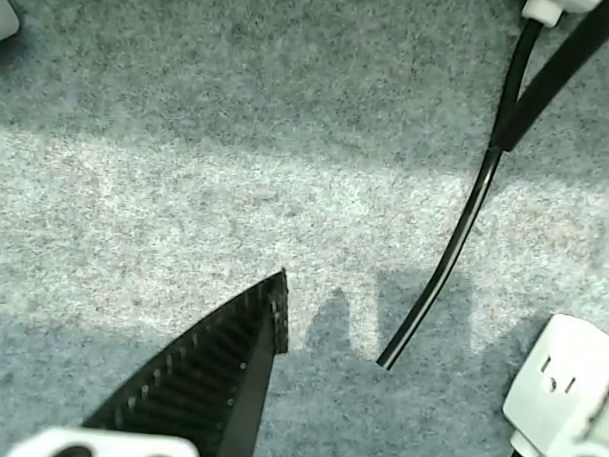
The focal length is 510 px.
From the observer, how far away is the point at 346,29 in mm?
172

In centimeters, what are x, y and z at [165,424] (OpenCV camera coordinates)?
(-2.2, 3.1, 8.3)

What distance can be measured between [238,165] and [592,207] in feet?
0.434

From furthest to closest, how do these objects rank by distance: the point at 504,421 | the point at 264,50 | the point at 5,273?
the point at 504,421, the point at 5,273, the point at 264,50

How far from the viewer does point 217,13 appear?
0.171 meters

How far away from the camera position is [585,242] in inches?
7.69

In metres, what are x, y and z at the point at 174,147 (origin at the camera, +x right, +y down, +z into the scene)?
(-0.046, -0.029, 0.184)

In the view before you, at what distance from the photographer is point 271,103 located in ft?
0.589

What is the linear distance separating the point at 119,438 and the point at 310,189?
0.410 feet

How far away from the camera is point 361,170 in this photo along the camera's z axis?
0.612 feet

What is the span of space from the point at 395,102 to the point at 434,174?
0.098ft

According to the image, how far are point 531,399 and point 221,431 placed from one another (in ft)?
0.517

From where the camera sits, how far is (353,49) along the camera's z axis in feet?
0.572

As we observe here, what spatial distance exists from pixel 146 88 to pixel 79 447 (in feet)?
0.436

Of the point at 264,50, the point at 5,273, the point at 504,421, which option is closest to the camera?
the point at 264,50

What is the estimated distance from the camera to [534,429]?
19.8 centimetres

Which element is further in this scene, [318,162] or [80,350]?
[80,350]

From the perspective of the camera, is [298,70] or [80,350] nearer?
[298,70]

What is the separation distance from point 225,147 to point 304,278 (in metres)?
0.058

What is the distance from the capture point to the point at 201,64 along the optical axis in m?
0.176

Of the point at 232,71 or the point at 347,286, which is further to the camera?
the point at 347,286

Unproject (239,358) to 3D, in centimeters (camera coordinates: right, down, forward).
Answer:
(-1.3, 2.6, 10.3)

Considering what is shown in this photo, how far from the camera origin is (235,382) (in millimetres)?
97
